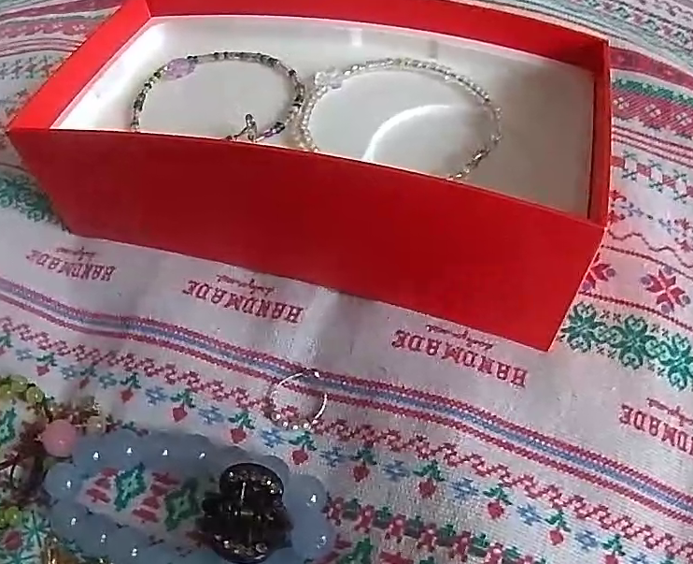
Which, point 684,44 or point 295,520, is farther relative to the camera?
point 684,44

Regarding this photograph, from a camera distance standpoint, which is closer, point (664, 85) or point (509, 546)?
point (509, 546)

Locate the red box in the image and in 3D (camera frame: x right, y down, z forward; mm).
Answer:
[311, 229], at (-9, -15, 161)

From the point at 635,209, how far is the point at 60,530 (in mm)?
221

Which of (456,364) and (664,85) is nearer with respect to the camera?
(456,364)

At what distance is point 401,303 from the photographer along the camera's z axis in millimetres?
176

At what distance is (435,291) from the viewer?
165mm

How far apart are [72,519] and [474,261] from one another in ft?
0.436

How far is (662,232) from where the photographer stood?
0.189 m

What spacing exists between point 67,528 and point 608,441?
0.518ft

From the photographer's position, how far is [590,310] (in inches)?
6.89

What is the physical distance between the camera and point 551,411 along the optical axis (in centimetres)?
15.5

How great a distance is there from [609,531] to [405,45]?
16.7cm

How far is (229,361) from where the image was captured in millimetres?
171

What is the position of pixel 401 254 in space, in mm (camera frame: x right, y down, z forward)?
(15, -8, 158)

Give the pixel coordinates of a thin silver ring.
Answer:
(297, 397)

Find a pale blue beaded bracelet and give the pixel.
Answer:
(171, 510)

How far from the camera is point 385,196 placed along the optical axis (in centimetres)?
14.0

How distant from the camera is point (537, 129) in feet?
0.549

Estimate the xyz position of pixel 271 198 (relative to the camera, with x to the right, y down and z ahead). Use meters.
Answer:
(-0.020, -0.023, 0.156)
